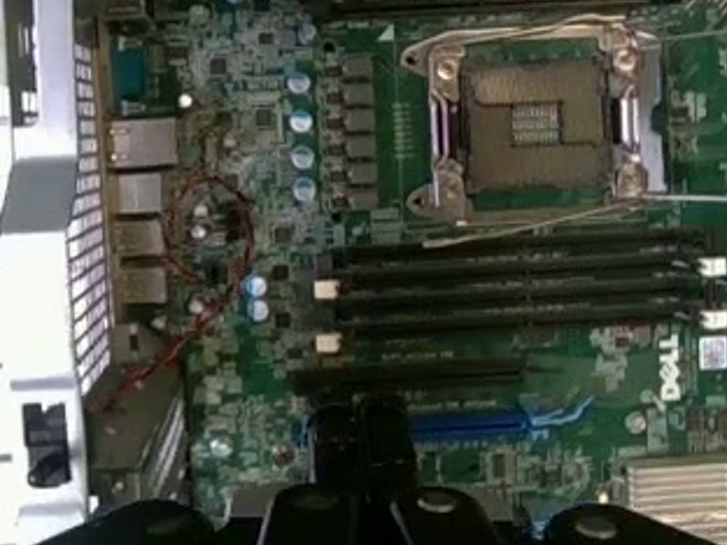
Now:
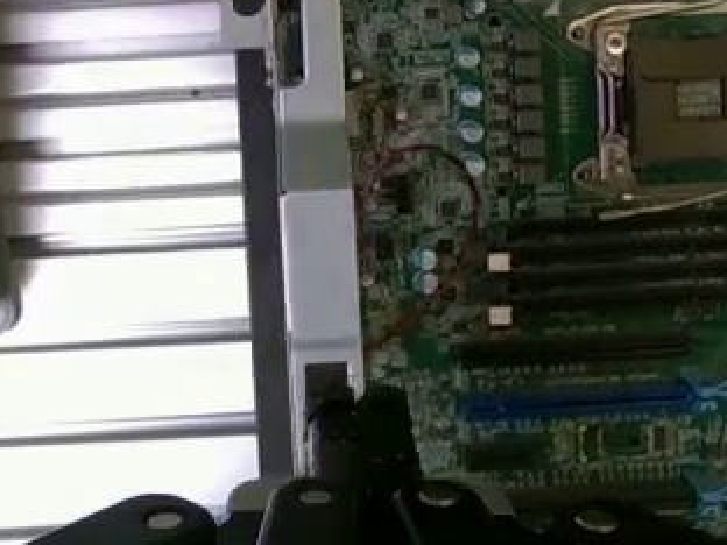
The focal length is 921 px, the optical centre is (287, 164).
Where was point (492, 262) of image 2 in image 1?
[319, 289]
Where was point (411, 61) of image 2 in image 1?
[244, 87]
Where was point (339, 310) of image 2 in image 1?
[54, 352]
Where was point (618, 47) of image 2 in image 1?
[450, 73]
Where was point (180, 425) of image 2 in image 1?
hidden
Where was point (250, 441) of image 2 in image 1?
hidden
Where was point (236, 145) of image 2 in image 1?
hidden
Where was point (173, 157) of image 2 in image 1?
hidden
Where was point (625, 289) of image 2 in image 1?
[461, 316]
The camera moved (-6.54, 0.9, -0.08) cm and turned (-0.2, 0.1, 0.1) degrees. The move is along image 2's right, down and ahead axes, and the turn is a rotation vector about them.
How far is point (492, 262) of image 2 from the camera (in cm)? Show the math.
Same point in image 1: (319, 289)
Lens distortion: small
With the camera's turn undone = (319, 289) rotated by (0.2, -0.1, -0.1) degrees = (318, 286)
Parallax in x = 318 - 492 = -174 px
Pixels from centre = 318 - 287 = 31 px
Depth = (focal length * move right - pixels from centre * move ahead) / parallax = (921 * (-6.54) - 31 * (-0.08)) / (-174) = (-6023.34 - (-2.48)) / (-174) = -6020.86 / (-174) = 34.6 cm
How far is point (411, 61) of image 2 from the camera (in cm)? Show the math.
Same point in image 1: (244, 87)
Lens distortion: small
With the camera's turn undone = (244, 87) rotated by (0.2, -0.1, -0.1) degrees = (242, 84)
Parallax in x = 242 - 411 = -169 px
Pixels from centre = 242 - 287 = -45 px
Depth = (focal length * move right - pixels from centre * move ahead) / parallax = (921 * (-6.54) - (-45) * (-0.08)) / (-169) = (-6023.34 - 3.6) / (-169) = -6026.94 / (-169) = 35.7 cm
